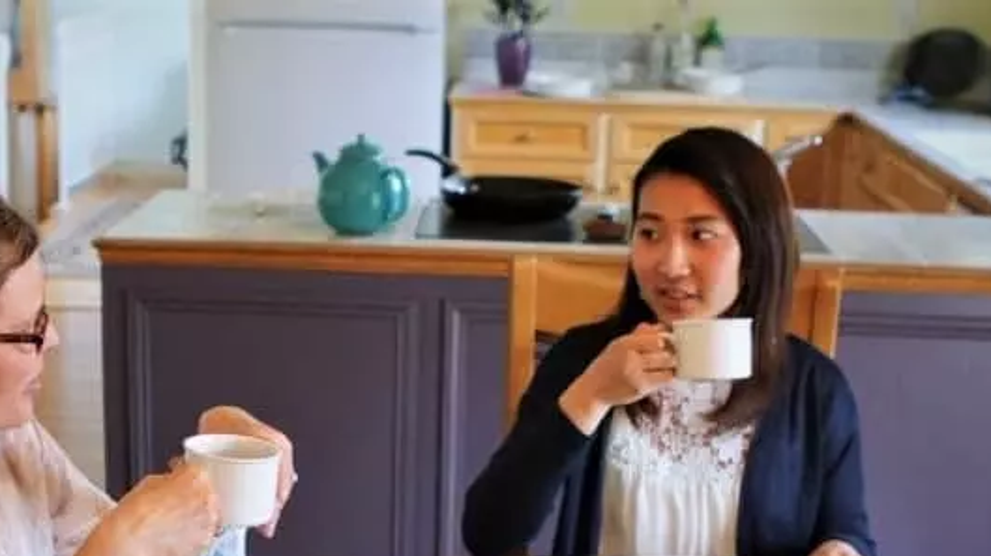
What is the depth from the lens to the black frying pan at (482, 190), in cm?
337.3
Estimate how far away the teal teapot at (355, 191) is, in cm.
313.9
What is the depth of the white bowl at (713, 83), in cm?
566.8
